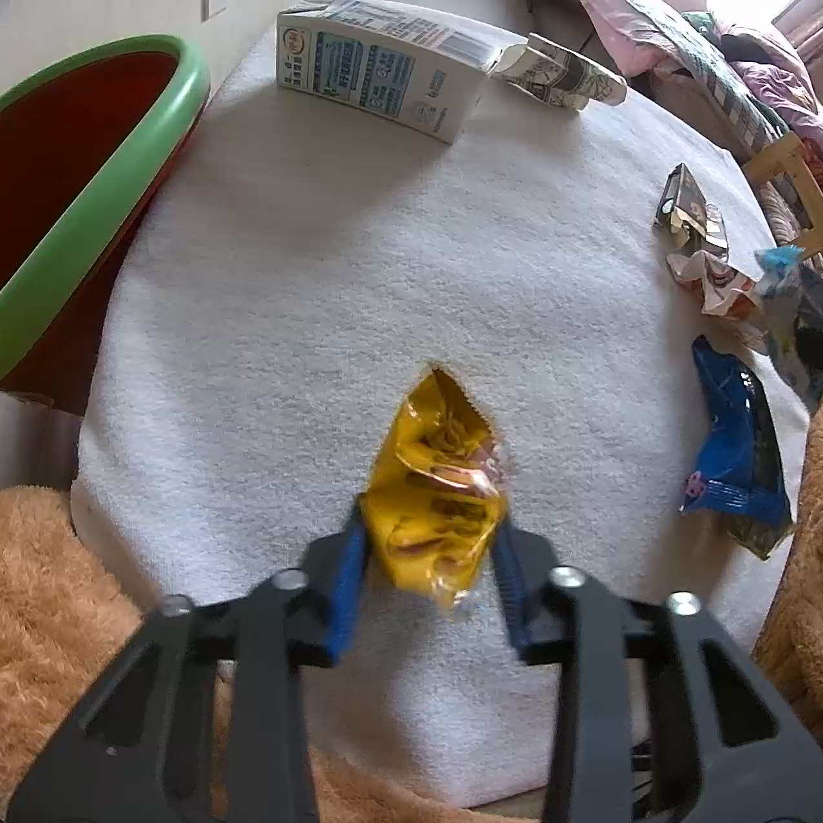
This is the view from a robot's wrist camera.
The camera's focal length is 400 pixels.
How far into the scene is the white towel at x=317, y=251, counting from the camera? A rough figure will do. 14 centimetres
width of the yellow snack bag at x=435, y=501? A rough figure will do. 4 centimetres
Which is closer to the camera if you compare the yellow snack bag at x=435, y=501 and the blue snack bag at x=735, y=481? the yellow snack bag
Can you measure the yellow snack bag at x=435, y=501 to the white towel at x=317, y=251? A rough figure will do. 10 centimetres
